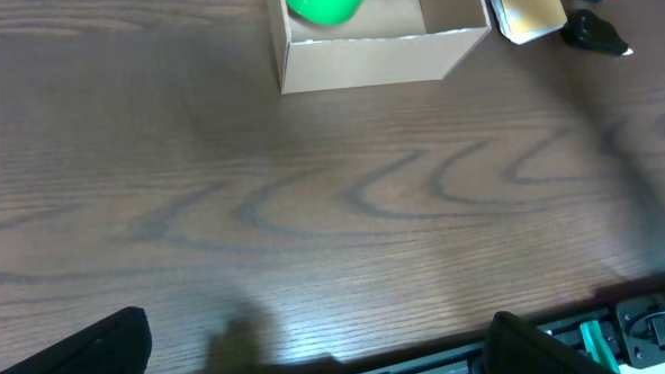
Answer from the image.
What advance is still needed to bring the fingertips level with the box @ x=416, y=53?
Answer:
30.1 centimetres
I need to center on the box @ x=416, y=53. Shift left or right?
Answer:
Right
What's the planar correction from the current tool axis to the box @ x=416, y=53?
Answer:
9.6 centimetres to the right, then 4.5 centimetres up
